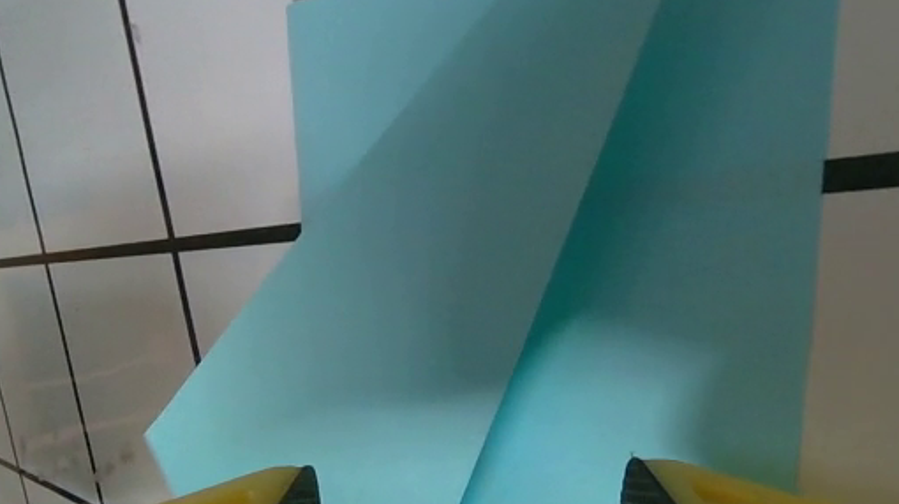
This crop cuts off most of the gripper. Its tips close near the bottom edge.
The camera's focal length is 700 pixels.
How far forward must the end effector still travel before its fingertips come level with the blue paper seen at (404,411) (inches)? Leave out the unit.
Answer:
1.4
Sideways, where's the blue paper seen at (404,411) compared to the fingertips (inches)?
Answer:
left: 0.5
